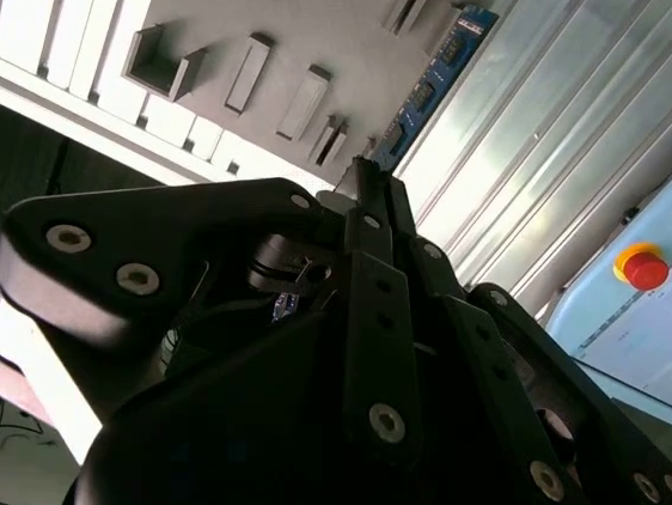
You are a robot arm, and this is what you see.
1. Would you mind estimating how wide the red button is? Reply in plain English.
About 0.030m.
